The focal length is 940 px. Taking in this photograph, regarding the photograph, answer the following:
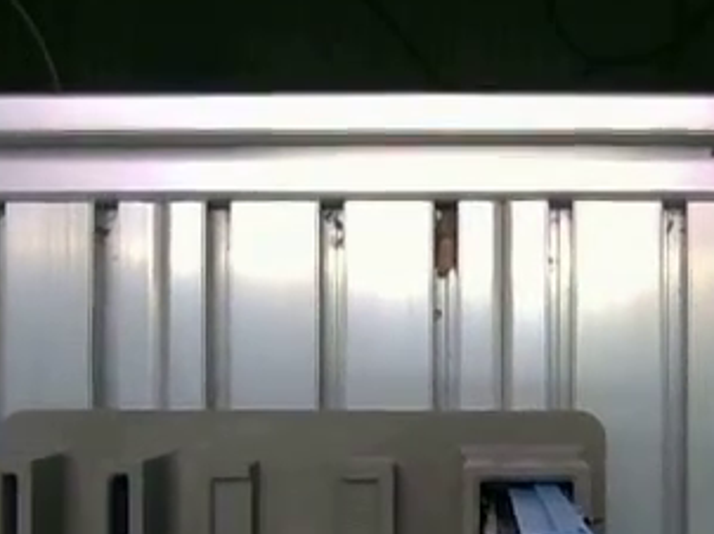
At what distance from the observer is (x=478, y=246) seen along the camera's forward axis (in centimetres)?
32.5

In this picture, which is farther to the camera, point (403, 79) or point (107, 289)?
point (403, 79)

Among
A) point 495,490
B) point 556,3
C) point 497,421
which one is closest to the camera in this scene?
point 495,490

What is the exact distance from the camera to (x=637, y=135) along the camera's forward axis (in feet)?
1.050

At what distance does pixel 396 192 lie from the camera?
33.0 cm

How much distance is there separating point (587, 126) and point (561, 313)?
0.213 feet

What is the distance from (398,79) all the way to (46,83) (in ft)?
1.413

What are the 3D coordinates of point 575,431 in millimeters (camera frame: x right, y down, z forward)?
(73, 55, 305)

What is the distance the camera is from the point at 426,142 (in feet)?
1.087

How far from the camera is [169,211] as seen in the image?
342 millimetres

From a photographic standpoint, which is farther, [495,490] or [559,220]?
[559,220]

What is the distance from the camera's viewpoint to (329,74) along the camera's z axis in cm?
118.8

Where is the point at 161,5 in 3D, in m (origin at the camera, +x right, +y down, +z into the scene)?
(-0.233, -0.317, 1.225)

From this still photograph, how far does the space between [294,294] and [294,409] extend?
4.0cm

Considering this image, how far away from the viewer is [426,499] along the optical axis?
0.308 meters

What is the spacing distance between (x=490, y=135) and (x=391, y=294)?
0.212 feet

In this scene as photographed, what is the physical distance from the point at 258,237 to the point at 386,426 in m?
0.080

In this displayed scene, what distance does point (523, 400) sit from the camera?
315mm

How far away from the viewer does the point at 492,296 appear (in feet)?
1.058

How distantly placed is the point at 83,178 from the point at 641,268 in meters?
0.196

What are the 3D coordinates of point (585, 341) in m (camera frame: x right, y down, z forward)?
(0.078, 0.025, 0.315)

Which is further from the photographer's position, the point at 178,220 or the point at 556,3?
the point at 556,3

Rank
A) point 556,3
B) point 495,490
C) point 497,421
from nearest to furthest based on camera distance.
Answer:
point 495,490 < point 497,421 < point 556,3
